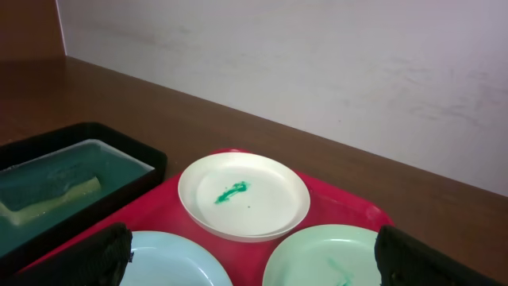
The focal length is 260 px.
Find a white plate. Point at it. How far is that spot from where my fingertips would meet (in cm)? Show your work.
Where the fingertips would meet: at (251, 236), depth ≈ 9.5 cm
White plate: at (252, 214), depth ≈ 35.3 cm
Forward = object depth − fingertip depth = 35.3 − 9.5 = 25.8 cm
Right of the fingertips ≈ 0.2 cm
Down from the fingertips ≈ 6.5 cm
Distance = √(forward² + right² + down²) = √(25.8² + 0.2² + 6.5²) = 26.6 cm
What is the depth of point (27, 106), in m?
0.537
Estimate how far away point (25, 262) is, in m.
0.227
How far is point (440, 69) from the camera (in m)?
0.489
